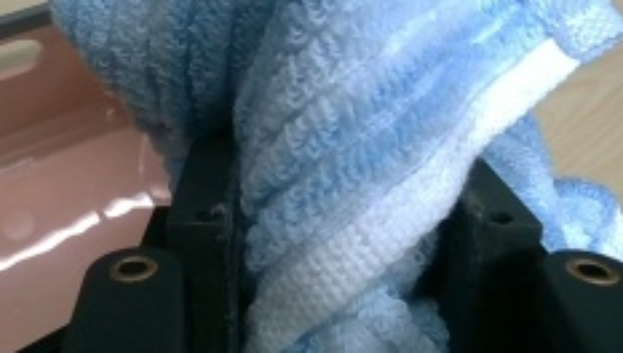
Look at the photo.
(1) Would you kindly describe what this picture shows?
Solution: A black gripper holds a bunched light blue towel with a white edge band, with a shiny pink container on the left and a light wood-like surface on the right.
(2) Estimate depth: the towel at (338, 46).
Solution: 77 millimeters
(3) What's the camera's distance to the spot at pixel (431, 60)?
Solution: 80 millimeters
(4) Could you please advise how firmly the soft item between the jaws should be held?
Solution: Firmly, it's soft and won't break
(5) Need to know if the spot at pixel (431, 119) is further from the camera than the spot at pixel (52, 276).
Solution: No
(6) Compute the norm of the vector from the spot at pixel (431, 119) to the towel at (338, 46).
Solution: 16 millimeters
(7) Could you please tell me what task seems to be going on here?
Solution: The gripper seems to be picking up or moving a blue towel, perhaps into or out of the pink container.
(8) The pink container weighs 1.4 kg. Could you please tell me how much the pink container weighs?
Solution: The pink container weighs 1.4 kg.
